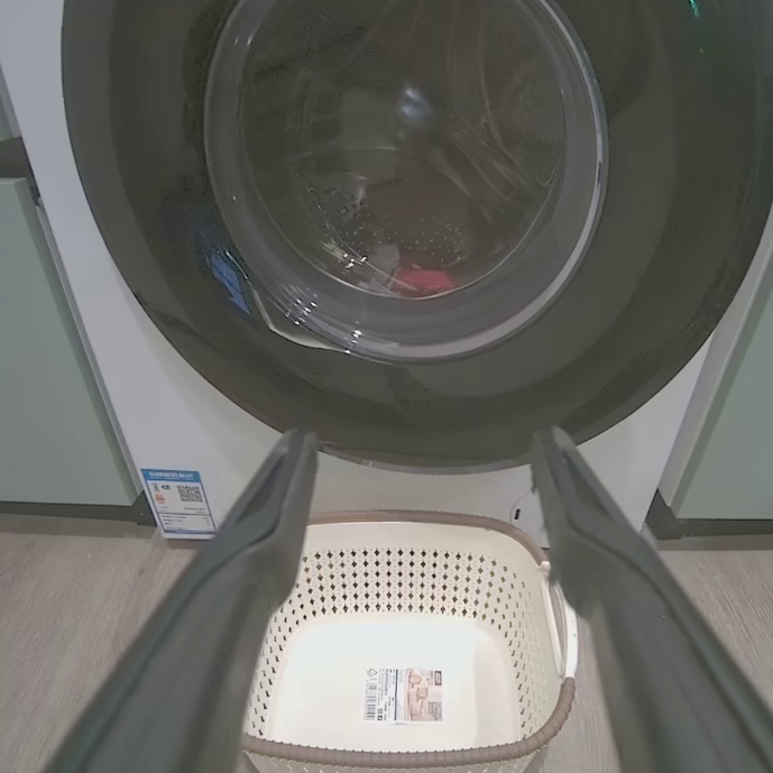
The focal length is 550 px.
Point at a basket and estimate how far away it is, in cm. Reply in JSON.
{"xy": [424, 603], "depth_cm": 61.9}
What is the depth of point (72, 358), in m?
0.53
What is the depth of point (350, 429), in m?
0.51
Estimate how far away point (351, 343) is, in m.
0.50
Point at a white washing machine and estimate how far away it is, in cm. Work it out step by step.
Pixel: (404, 199)
Edges: (58, 263), (748, 263)
Size in pixels = 748 - 58 = 690 px
Real size ~ 54.6 cm
Depth = focal length * real size / size in pixels = 550 * 54.6 / 690 = 43.5 cm
